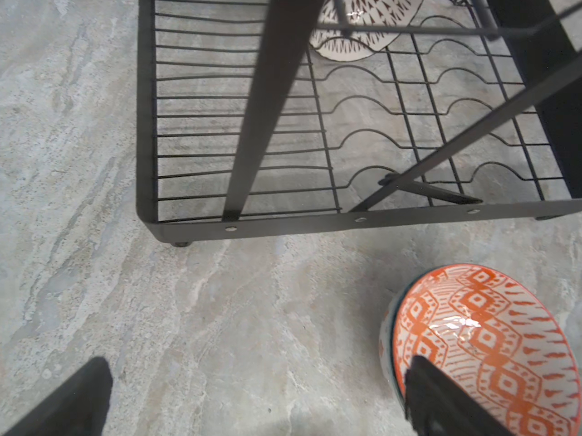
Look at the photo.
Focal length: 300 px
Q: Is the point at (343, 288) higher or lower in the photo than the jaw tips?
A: Higher
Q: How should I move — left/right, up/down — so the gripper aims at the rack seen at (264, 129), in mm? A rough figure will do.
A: 1 mm to the right / 60 mm up
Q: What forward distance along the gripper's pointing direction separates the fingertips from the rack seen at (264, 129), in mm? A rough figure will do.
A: About 41 mm
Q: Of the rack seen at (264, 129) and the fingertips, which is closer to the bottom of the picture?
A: The fingertips
